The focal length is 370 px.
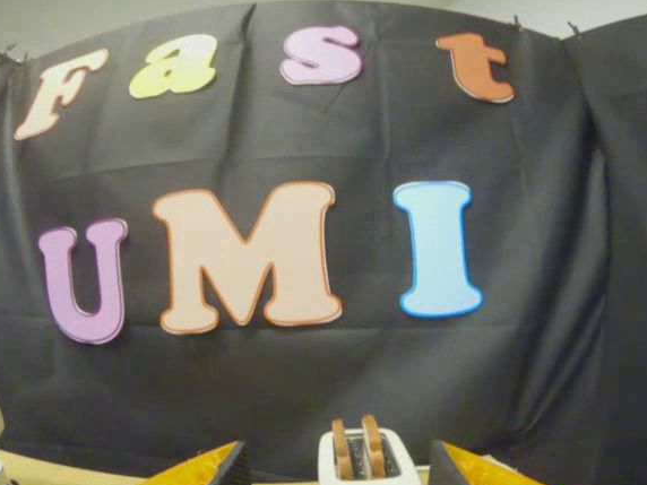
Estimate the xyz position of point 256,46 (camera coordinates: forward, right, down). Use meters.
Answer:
(0.841, -0.187, -0.609)

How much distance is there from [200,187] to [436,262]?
528mm

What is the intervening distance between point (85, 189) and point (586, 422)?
1.354 metres

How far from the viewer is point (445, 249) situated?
0.735 meters

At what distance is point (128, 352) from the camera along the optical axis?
681 mm

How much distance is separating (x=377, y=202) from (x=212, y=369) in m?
0.529

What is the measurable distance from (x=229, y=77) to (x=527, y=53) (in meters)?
0.894

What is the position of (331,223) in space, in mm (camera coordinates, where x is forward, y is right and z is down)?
(755, 17, -46)

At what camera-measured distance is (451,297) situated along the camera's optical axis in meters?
0.710

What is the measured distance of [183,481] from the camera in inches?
3.76

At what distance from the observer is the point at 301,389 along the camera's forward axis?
68.8 centimetres

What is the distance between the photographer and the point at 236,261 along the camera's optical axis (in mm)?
729

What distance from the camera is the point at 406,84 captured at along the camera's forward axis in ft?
2.773

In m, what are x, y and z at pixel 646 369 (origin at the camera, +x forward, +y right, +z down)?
(0.512, 0.706, 0.273)

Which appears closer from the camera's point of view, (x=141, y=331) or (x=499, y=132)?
(x=141, y=331)

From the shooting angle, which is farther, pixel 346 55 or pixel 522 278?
pixel 346 55

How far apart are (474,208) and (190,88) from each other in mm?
744

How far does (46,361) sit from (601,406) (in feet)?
4.435

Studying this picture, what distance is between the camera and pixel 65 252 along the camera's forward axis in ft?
2.265

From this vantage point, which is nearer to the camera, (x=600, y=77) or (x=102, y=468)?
(x=102, y=468)

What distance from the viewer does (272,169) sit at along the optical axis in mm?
774
